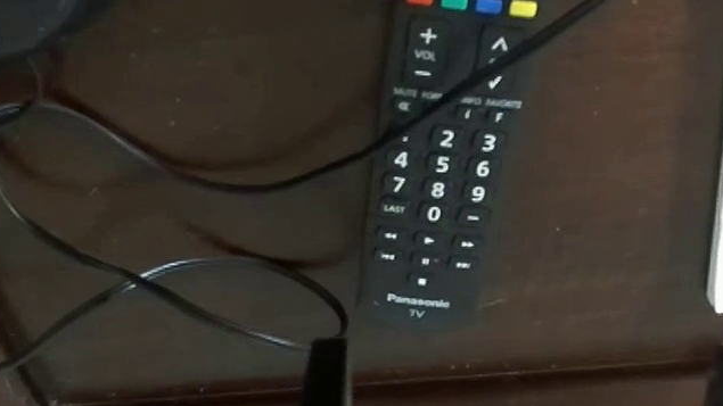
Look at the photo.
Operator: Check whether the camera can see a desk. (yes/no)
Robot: yes
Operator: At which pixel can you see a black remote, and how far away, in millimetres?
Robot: (437, 163), 295 millimetres
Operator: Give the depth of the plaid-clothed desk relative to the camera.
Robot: I can't answer that: there isn't a plaid-clothed desk in the photo.
